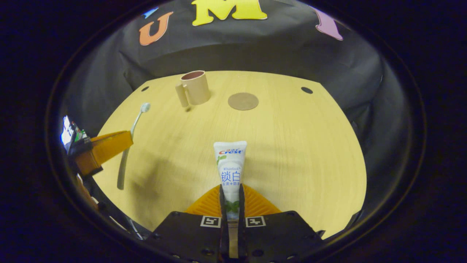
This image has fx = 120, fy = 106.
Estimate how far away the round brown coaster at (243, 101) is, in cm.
36.0
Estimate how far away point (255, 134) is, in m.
0.261
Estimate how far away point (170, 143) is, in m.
0.259
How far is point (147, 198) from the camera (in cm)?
16.6
